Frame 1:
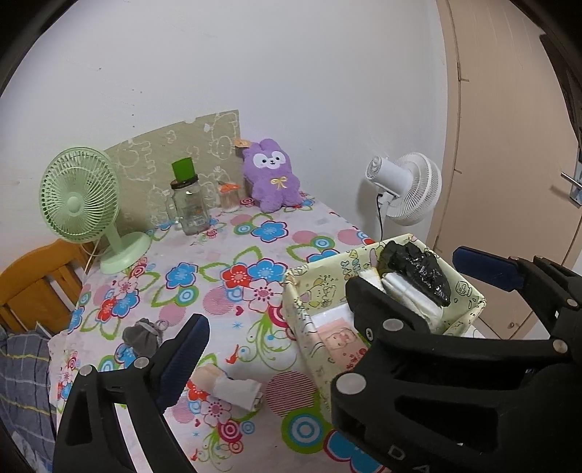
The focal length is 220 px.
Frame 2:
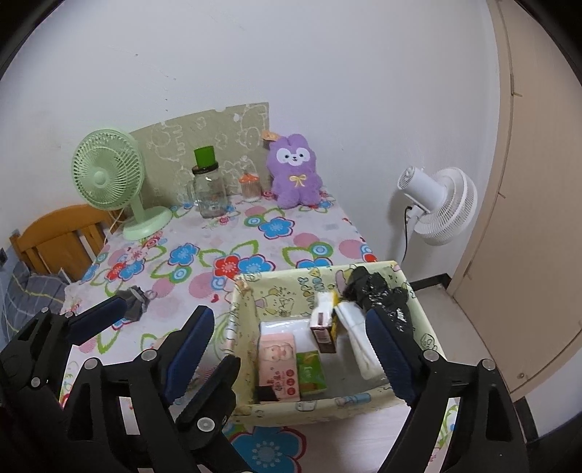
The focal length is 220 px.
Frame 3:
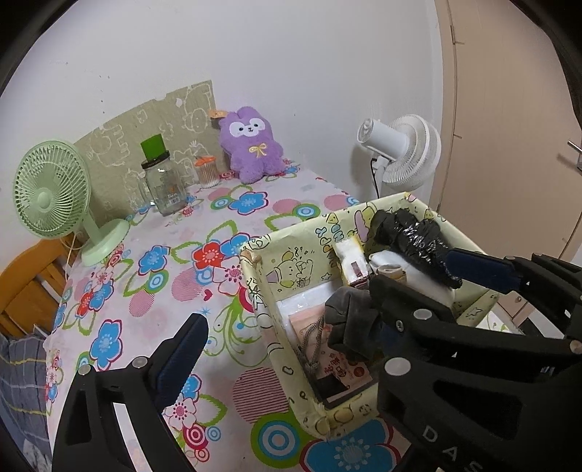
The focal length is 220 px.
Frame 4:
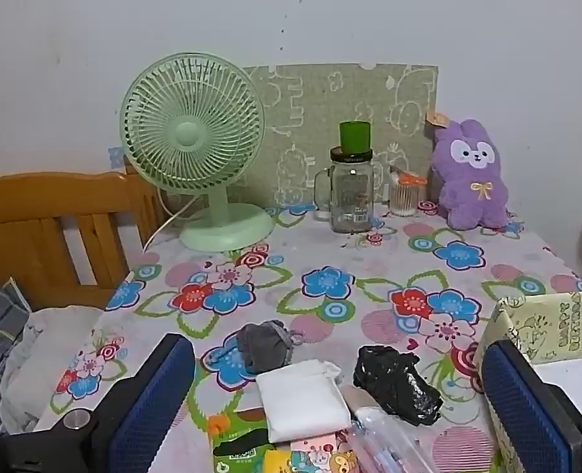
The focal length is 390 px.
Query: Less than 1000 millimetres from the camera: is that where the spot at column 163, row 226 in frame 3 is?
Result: yes
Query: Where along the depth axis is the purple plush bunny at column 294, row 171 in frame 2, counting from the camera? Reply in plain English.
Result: 560 millimetres, roughly.
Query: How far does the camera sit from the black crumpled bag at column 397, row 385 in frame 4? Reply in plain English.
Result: 335 millimetres from the camera.
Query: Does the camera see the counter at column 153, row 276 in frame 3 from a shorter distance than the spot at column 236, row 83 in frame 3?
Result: yes
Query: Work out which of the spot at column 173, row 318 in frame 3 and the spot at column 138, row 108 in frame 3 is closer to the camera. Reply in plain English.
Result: The spot at column 173, row 318 in frame 3 is closest.
